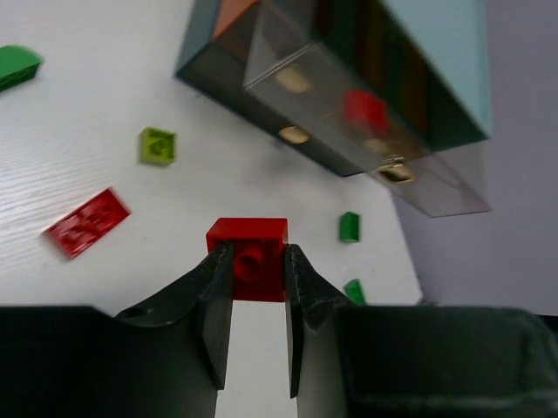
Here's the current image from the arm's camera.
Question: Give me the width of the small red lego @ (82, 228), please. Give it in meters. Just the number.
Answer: 0.030

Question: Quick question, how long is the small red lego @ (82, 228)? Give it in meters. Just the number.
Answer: 0.062

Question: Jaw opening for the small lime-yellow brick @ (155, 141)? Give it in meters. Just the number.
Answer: 0.035

